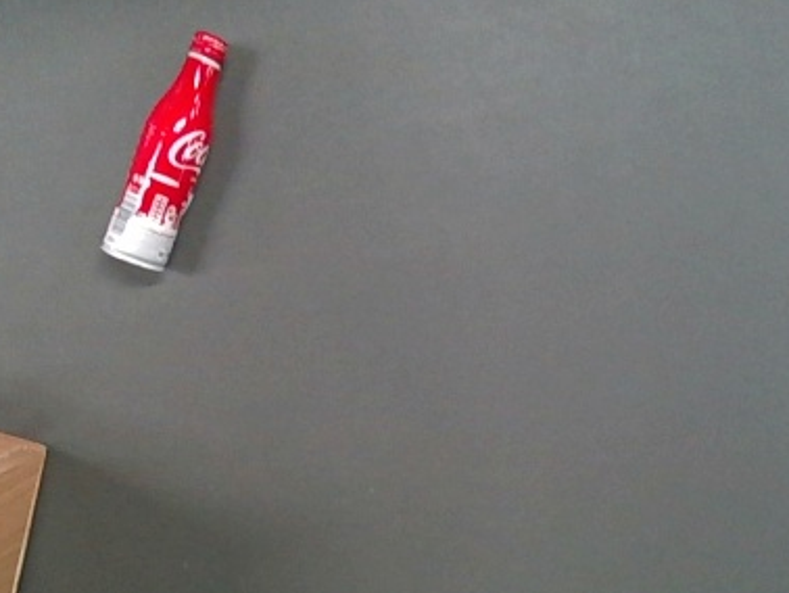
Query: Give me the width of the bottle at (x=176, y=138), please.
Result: 50 mm, roughly.
